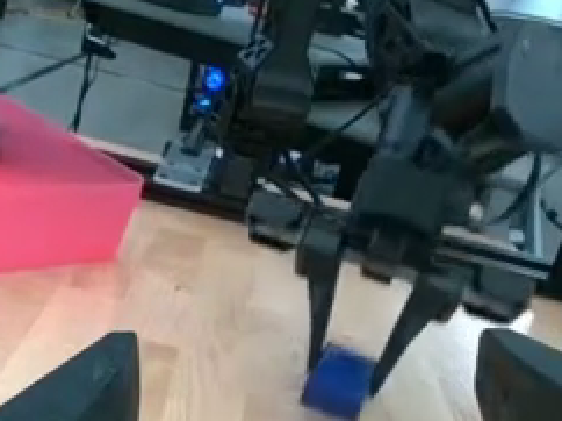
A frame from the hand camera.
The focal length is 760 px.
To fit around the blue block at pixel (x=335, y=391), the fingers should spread 0.035 m.
